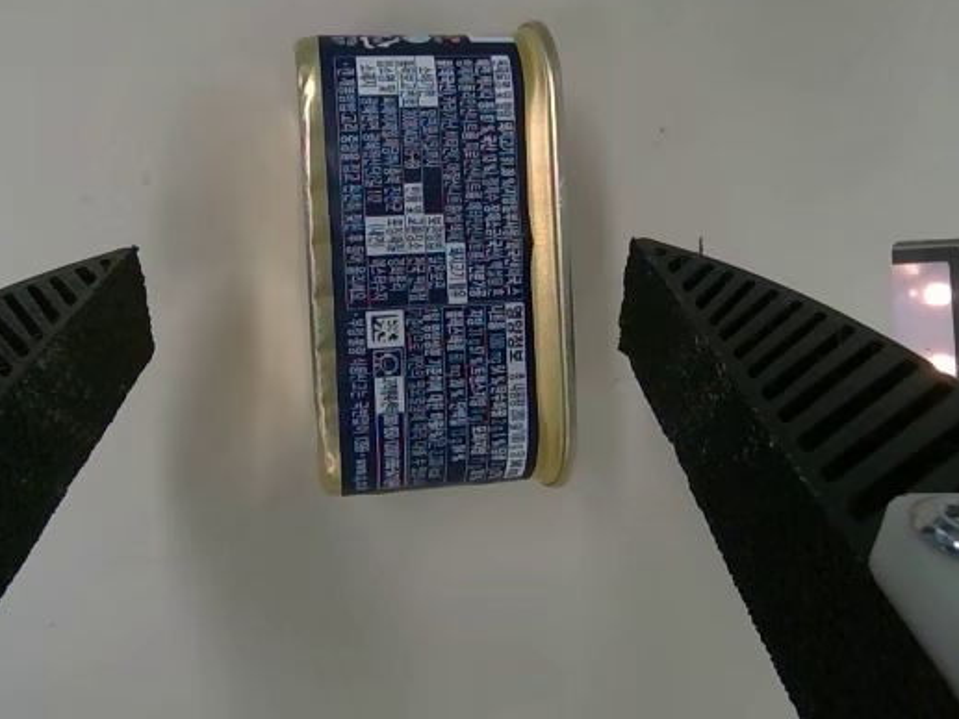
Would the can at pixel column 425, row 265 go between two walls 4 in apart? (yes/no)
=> yes
